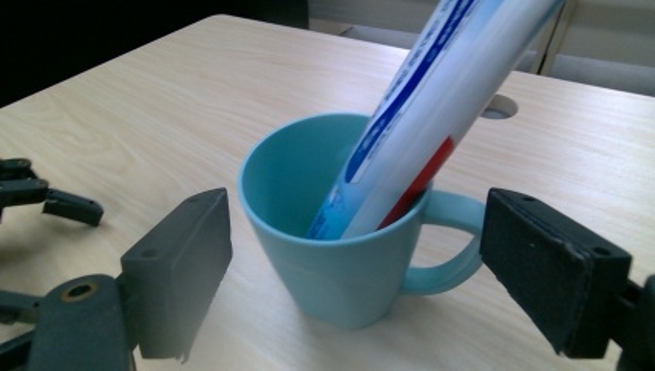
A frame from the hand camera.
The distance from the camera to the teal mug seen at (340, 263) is 5.3 inches.
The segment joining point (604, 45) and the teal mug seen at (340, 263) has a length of 58.6 inches.
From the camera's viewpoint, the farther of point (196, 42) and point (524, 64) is point (524, 64).
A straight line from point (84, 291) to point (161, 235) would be 0.6 inches long.
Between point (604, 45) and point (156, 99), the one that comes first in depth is point (156, 99).
